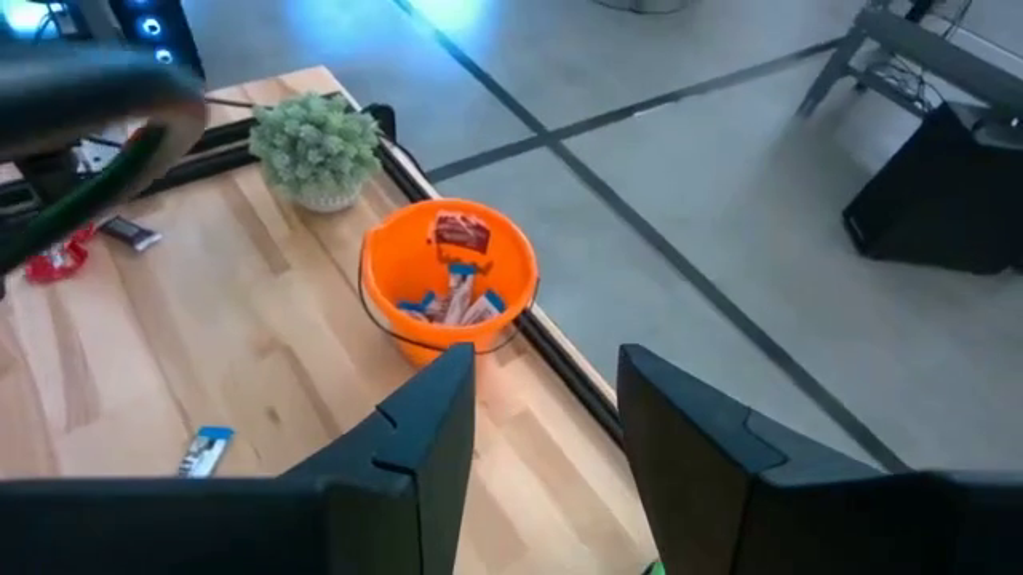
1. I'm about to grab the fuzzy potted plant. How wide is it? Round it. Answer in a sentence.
Measured across, the fuzzy potted plant comes to 14 cm.
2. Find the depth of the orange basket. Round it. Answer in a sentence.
The range from the camera to the orange basket is 61 cm.
